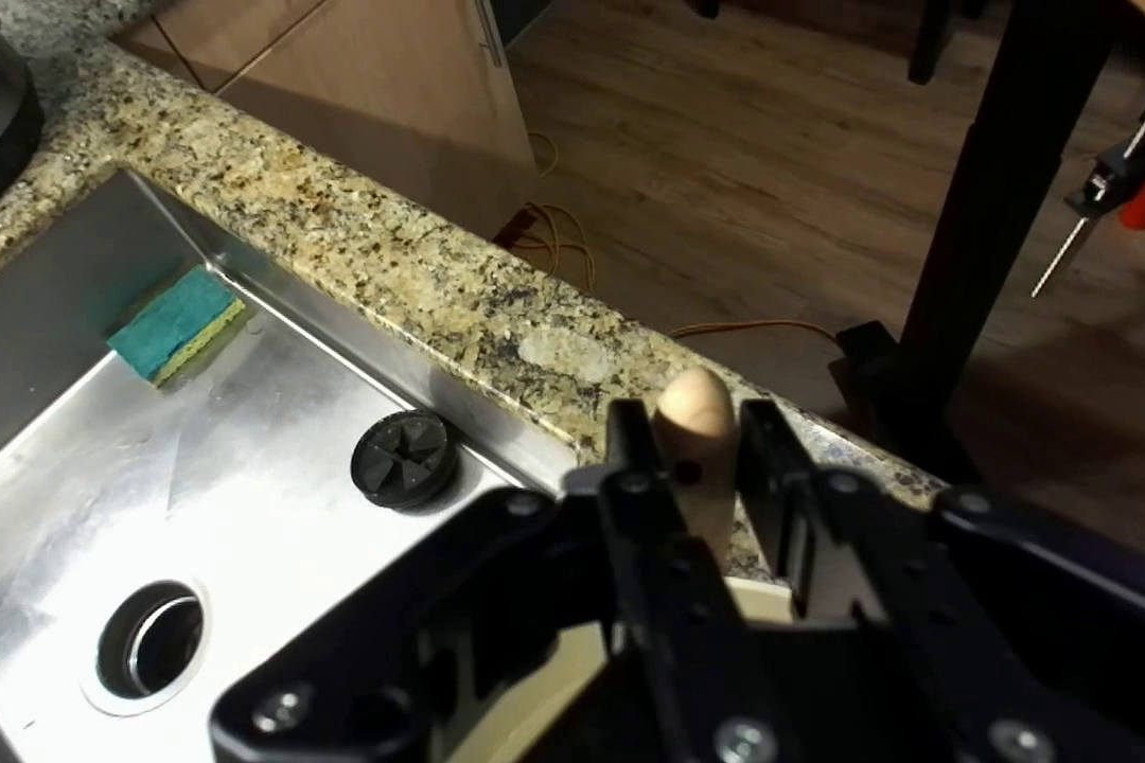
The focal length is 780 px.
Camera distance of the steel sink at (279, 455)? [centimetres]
Close to 67.6 cm.
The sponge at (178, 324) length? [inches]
Estimated 4.5 in.
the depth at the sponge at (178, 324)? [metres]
It's roughly 0.736 m from the lens.
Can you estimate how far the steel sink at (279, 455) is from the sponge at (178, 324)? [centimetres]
Close to 17.6 cm.
